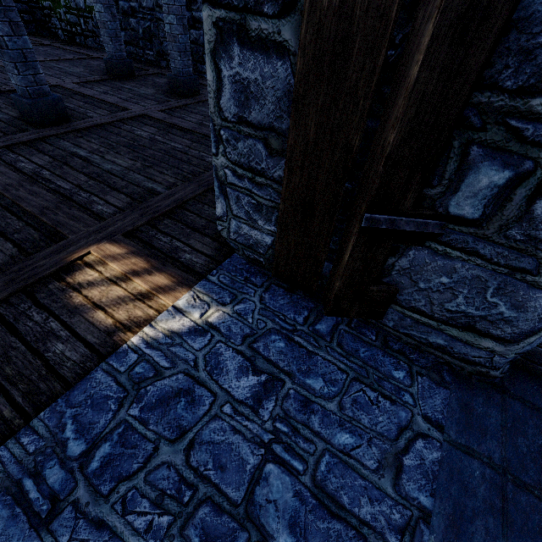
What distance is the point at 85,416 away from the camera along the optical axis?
152 centimetres

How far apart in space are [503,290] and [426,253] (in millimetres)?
410

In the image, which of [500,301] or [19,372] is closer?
[500,301]

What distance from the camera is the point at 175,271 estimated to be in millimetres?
2389

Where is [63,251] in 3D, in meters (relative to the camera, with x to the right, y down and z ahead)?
(-1.87, -0.17, 2.45)

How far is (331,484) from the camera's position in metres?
1.39

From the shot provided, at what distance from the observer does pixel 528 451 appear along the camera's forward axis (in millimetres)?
1571

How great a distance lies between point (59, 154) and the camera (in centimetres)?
389

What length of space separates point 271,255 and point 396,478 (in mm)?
1622

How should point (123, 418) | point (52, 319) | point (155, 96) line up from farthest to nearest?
point (155, 96), point (52, 319), point (123, 418)

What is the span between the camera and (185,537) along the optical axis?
121 centimetres

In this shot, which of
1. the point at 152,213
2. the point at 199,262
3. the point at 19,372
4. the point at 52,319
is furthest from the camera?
the point at 152,213

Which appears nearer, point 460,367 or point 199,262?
point 460,367

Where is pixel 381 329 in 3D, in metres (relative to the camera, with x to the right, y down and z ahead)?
(0.84, 0.44, 2.06)

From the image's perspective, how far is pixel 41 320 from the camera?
1.97 m

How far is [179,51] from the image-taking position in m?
6.12

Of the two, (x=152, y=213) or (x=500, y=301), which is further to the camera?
(x=152, y=213)

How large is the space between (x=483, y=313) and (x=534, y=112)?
1.02 metres

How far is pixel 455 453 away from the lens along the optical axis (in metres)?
1.53

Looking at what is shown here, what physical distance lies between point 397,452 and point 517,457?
2.28ft

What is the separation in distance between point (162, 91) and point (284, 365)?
7713mm

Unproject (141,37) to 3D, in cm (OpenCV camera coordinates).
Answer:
(-426, -770, 895)

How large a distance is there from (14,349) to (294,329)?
1.90 m
